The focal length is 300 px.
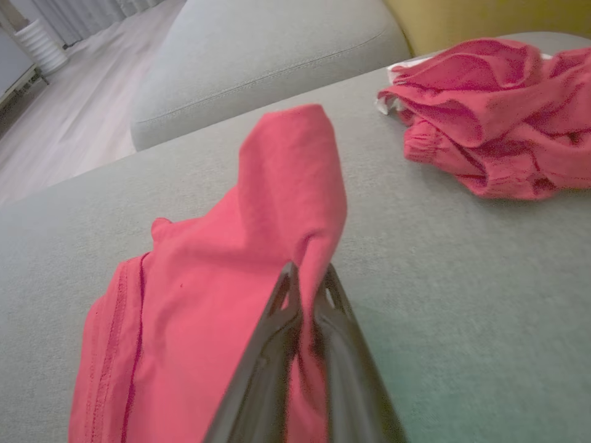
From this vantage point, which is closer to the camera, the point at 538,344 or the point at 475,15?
the point at 538,344

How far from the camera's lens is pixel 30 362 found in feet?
0.792

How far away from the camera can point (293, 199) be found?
0.093 meters

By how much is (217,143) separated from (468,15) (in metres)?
0.389

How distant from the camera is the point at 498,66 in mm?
187

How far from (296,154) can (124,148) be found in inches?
58.13

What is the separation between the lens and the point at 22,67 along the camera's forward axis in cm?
240.0

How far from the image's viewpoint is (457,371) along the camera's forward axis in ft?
0.504

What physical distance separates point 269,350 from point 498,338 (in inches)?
5.96

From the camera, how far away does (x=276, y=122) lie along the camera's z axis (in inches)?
3.77

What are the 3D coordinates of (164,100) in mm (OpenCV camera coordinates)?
(-250, -230, 598)

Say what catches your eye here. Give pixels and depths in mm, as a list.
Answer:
- red garment [199,320]: 126 mm

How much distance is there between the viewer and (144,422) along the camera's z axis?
0.148 metres

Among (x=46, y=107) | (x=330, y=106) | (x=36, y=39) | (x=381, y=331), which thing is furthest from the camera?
(x=36, y=39)

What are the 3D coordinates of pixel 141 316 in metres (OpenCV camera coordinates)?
(-0.090, 0.056, 0.174)

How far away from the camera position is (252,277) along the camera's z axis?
0.116 meters

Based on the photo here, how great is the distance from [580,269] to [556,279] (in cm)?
1.5

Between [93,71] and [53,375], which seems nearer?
[53,375]
